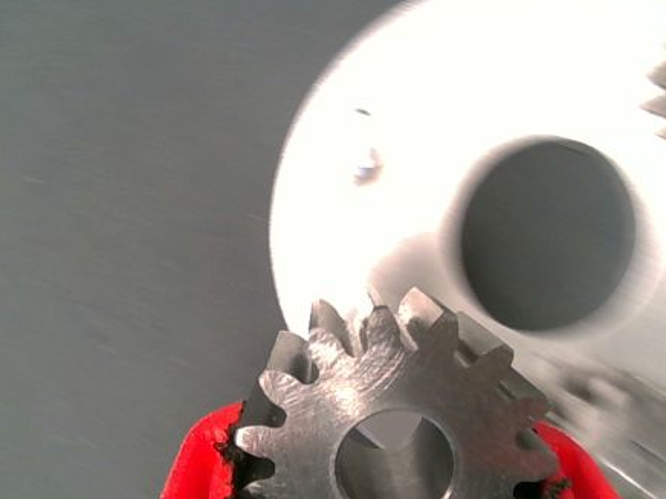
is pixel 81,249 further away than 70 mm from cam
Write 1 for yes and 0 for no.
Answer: 1
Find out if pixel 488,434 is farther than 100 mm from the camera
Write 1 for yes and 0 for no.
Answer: 0
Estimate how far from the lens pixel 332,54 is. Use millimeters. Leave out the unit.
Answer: 158
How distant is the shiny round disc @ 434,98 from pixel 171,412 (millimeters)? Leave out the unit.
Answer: 105
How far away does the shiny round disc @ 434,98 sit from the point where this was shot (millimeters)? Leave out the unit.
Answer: 150
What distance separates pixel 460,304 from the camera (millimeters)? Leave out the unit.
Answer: 152
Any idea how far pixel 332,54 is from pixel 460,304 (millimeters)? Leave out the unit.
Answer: 73
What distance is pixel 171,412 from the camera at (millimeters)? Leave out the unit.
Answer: 154
